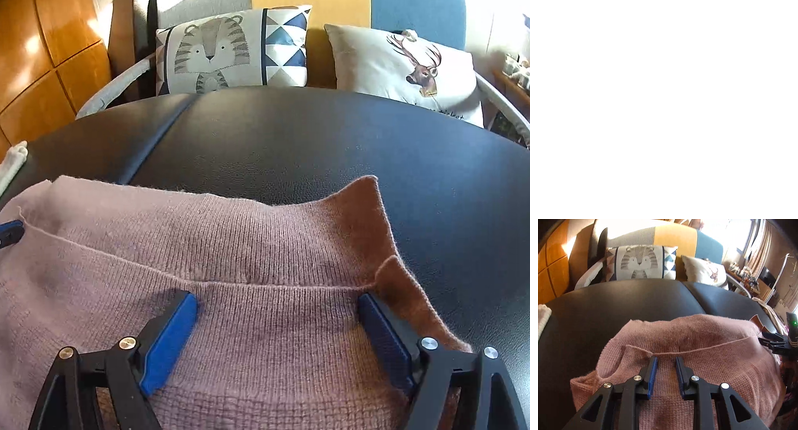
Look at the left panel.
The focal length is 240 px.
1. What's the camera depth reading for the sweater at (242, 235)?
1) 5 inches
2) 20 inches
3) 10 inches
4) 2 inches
1) 5 inches
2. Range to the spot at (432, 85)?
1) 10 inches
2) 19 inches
2) 19 inches
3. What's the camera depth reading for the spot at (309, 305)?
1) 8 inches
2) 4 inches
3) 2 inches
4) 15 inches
2) 4 inches
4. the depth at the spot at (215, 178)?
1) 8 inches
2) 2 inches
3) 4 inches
1) 8 inches
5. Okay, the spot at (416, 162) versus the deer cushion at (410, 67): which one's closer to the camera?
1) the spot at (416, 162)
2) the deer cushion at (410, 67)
1) the spot at (416, 162)
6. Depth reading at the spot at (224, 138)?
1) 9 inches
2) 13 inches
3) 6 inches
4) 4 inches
1) 9 inches
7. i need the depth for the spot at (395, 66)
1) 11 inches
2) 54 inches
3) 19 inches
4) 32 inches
3) 19 inches
